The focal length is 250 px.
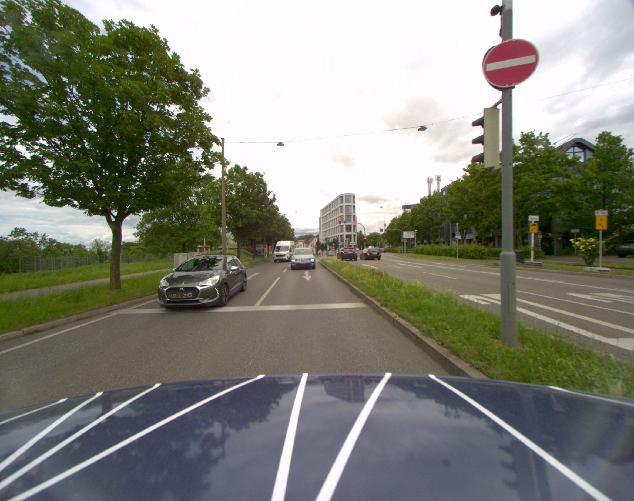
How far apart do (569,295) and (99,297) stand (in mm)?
15233

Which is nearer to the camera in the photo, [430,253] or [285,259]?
[285,259]

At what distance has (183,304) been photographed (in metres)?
5.88

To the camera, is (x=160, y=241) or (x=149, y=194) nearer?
(x=149, y=194)

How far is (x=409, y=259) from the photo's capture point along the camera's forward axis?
30837 mm

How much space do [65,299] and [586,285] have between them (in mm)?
17976

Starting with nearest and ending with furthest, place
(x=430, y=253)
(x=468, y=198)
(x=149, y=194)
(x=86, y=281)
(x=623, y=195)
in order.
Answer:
(x=149, y=194) < (x=86, y=281) < (x=623, y=195) < (x=468, y=198) < (x=430, y=253)

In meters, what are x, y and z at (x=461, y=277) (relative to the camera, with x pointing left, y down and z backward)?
(-7.29, 1.36, -12.85)

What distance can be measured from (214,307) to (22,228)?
106013 millimetres

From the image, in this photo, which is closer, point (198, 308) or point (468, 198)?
point (198, 308)

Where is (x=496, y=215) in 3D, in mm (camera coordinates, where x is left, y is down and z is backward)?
(-23868, -4639, -34154)

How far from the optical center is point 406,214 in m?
81.4

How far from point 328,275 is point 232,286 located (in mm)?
8224

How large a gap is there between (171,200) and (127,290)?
3.74 meters

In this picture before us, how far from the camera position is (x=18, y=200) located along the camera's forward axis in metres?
6.19

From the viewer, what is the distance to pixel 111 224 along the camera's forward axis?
8195 mm

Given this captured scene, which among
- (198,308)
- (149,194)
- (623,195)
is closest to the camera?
(198,308)

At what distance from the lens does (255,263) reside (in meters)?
25.3

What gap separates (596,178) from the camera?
25.9 m

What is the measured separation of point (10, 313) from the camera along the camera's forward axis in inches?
218

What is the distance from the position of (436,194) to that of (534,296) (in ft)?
192

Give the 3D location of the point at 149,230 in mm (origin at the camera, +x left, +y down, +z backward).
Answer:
(19380, -2301, -27410)

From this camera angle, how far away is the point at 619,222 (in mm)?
26842
